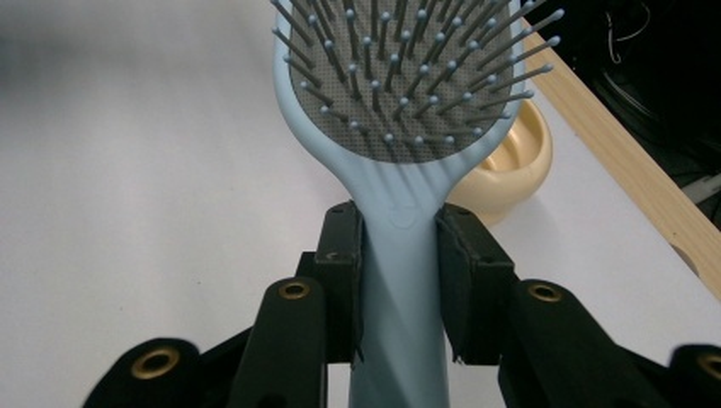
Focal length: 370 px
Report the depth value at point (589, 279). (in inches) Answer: 11.6 in
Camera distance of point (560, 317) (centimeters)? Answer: 6.0 cm
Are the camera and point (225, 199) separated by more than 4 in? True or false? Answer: True
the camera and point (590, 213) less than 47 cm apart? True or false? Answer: True
